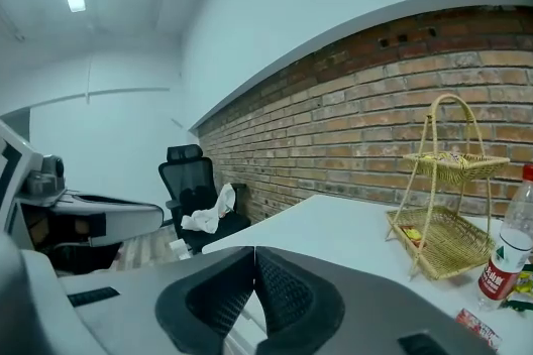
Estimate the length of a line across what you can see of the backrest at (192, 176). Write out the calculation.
Real span ≈ 45.6 cm
Edge pixels: (163, 181), (212, 174)
Span in pixels = √((212 - 163)² + (181 - 174)²) = 49 px
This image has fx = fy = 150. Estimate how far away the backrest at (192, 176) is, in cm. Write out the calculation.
Depth = focal length × real span / span in pixels = 150 × 45.6 / 49 = 139.6 cm
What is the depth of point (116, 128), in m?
1.637
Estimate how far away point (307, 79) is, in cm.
66.5
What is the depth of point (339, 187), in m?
0.651
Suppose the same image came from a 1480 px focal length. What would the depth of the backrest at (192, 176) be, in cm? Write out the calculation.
Depth = focal length × real span / span in pixels = 1480 × 45.6 / 49 = 1377.3 cm
